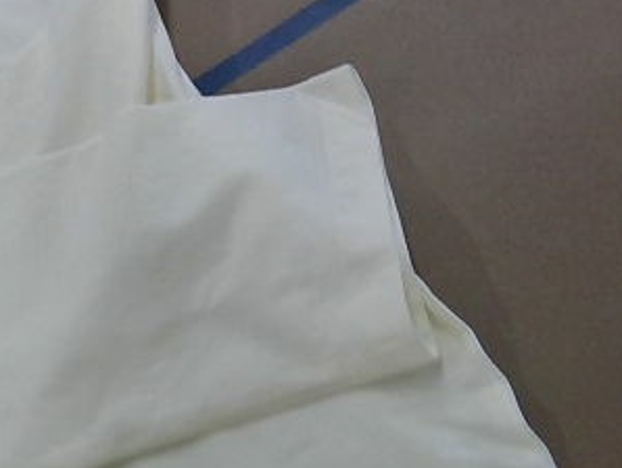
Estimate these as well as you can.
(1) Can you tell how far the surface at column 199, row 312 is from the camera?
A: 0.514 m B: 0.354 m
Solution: B
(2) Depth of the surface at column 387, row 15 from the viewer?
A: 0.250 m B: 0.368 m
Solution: B
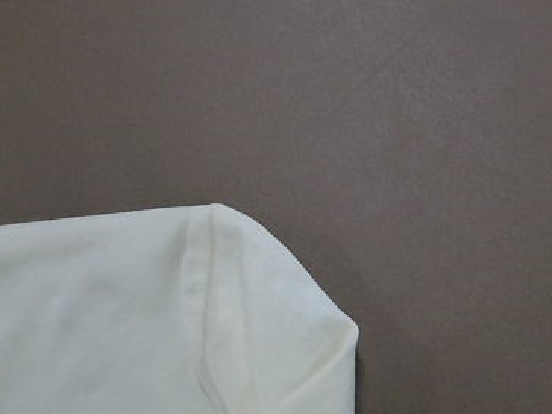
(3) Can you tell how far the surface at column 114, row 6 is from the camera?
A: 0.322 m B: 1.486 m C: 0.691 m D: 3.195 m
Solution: A
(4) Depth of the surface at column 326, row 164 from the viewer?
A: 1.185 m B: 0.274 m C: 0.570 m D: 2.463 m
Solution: B
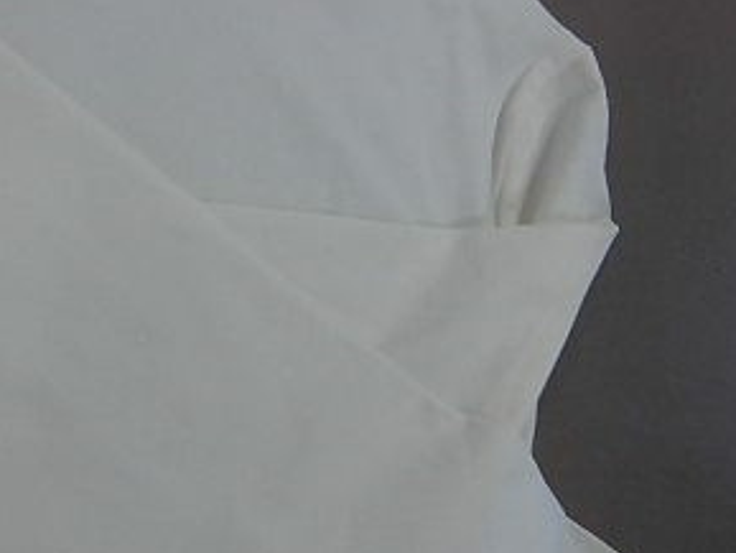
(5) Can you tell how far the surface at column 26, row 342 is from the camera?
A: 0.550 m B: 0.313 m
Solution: B
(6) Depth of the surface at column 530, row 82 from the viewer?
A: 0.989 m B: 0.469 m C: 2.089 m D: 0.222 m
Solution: B
